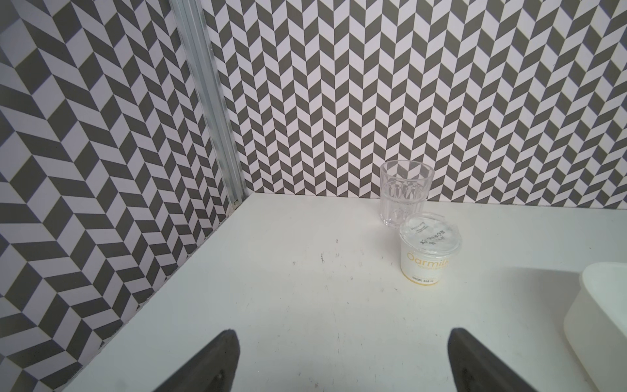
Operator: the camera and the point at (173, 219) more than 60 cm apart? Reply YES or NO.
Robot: NO
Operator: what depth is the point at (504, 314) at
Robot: 0.239 m
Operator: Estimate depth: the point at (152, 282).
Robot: 0.344 m
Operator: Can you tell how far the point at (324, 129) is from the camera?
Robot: 0.450 m
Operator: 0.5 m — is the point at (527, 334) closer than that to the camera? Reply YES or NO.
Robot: YES
